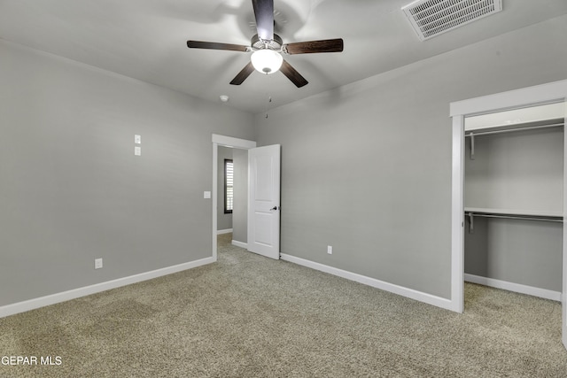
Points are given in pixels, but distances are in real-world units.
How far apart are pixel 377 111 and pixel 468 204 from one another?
73.4 inches

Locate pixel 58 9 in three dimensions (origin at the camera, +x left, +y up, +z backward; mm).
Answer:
(1847, 1479, -2061)

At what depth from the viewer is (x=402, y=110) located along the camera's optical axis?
3.04 meters

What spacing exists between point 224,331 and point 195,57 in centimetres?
283

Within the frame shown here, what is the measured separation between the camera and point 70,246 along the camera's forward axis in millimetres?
2869

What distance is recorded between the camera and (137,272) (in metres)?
3.41

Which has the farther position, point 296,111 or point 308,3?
point 296,111

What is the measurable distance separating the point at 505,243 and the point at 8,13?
574 centimetres

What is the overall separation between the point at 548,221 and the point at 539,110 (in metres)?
1.33

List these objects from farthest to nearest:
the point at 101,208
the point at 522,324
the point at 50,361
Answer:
the point at 101,208, the point at 522,324, the point at 50,361

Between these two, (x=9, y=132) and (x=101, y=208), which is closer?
(x=9, y=132)

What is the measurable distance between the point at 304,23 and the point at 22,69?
2.90 metres

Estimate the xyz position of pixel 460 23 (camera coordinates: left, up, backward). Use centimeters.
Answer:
(-155, 145, -219)

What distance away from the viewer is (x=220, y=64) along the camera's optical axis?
2928 mm

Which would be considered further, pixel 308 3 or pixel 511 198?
pixel 511 198

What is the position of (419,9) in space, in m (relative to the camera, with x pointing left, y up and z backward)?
(-1.11, 1.46, -2.04)

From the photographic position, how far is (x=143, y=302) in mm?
2809

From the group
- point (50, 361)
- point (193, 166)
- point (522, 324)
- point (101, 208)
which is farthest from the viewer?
point (193, 166)

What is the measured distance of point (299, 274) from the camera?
3.69 m

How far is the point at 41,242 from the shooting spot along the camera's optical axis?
2.69 metres

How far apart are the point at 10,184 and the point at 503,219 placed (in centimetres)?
568

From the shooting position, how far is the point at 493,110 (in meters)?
2.44

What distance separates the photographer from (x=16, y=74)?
2555 mm
